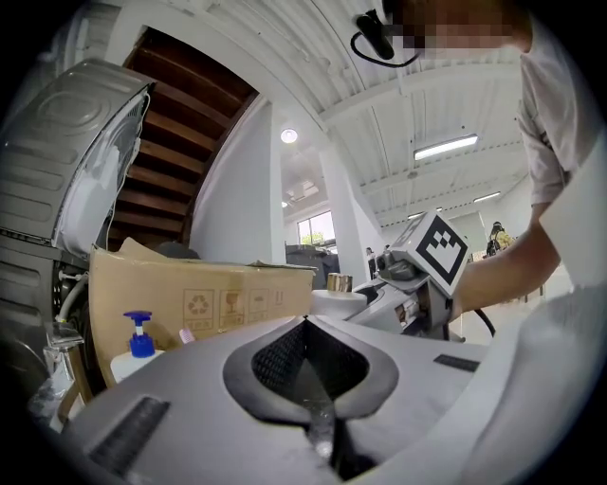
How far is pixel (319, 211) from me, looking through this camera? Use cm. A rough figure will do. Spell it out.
Three hundred fifteen centimetres.
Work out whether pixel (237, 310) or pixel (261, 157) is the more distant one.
Pixel (261, 157).
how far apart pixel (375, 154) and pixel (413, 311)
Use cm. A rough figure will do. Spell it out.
Two hundred ninety-one centimetres.
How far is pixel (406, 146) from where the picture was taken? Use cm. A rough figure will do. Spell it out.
One hundred ninety centimetres.
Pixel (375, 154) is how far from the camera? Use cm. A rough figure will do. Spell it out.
Two hundred twenty centimetres.
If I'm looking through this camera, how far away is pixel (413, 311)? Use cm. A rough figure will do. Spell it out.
Eleven centimetres.
